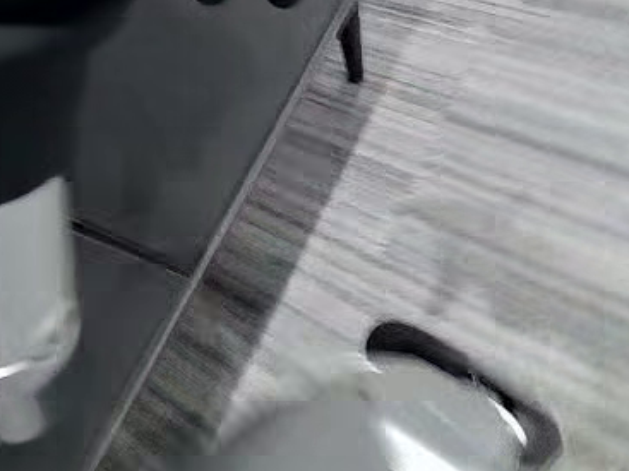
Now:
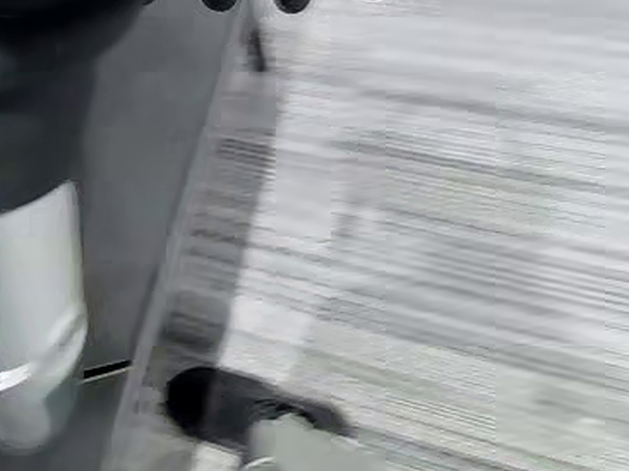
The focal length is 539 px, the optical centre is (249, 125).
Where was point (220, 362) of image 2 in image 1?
[265, 326]
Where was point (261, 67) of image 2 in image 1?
[358, 77]
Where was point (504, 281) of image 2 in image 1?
[556, 323]
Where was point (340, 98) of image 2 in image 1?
[427, 118]
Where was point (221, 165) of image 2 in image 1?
[302, 156]
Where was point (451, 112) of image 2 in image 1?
[536, 151]
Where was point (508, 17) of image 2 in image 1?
[615, 73]
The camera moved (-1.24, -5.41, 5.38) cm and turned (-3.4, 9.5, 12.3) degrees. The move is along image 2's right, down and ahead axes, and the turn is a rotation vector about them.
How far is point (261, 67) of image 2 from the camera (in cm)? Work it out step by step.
Match in image 1: (358, 77)
Lens distortion: small
Corrected for the turn = (358, 77) rotated by (3.4, -9.5, -12.3) degrees = (252, 33)
Shift in y = 33 - 67 = -34 px
Pixels from centre = 33 - 125 = -92 px
Depth = (focal length · move down - pixels from centre · move ahead) / shift = (539 · (-5.41) - (-92) · 5.38) / (-34) = (-2915.99 - (-494.96)) / (-34) = -2421.03 / (-34) = 71.2 cm
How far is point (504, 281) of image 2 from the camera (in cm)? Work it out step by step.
Match in image 1: (556, 323)
Lens distortion: small
Corrected for the turn = (556, 323) rotated by (3.4, -9.5, -12.3) degrees = (471, 220)
Shift in y = 220 - 281 = -61 px
Pixels from centre = 220 - 125 = 95 px
Depth = (focal length · move down - pixels from centre · move ahead) / shift = (539 · (-5.41) - 95 · 5.38) / (-61) = (-2915.99 - 511.1) / (-61) = -3427.09 / (-61) = 56.2 cm
